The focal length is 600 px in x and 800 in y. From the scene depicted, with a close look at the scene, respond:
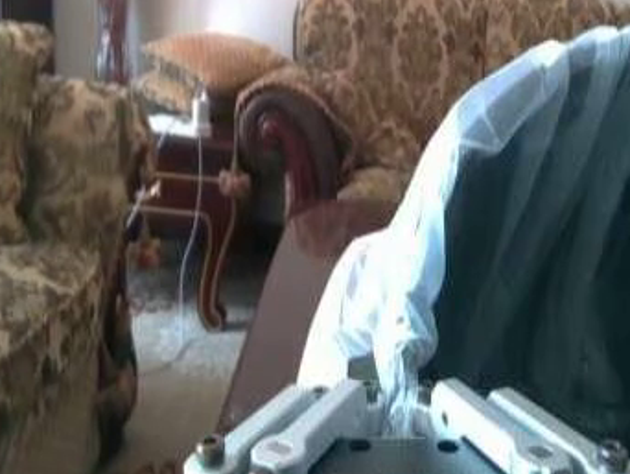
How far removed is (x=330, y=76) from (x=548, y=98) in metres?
1.805

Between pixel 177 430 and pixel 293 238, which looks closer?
pixel 293 238

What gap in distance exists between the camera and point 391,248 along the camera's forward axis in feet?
0.646

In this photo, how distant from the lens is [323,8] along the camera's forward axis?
7.615 feet

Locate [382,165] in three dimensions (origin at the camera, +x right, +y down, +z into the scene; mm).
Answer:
(221, -179, 1941)

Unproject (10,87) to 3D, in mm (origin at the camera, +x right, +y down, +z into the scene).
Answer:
(-627, -234, 1266)

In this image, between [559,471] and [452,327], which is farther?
[452,327]

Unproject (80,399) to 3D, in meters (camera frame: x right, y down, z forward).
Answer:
(-0.472, 0.242, 1.270)

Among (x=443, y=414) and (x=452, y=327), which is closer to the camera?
(x=443, y=414)

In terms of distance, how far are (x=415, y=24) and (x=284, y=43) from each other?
0.640 metres

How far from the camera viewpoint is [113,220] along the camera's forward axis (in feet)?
4.352

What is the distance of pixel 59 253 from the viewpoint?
1215 millimetres

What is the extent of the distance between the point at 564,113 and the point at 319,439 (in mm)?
134

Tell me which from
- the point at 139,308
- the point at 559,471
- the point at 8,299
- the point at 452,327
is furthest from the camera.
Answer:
the point at 139,308

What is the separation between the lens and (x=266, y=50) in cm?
238.4

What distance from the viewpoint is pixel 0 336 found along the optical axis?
946 mm

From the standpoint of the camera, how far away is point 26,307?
1026 millimetres

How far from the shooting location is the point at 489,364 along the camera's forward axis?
216 millimetres

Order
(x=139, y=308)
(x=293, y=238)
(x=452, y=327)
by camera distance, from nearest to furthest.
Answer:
1. (x=452, y=327)
2. (x=293, y=238)
3. (x=139, y=308)

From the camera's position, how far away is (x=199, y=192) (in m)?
1.961

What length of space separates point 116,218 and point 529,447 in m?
1.295

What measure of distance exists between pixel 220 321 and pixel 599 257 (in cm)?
190.0

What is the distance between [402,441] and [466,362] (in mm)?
73
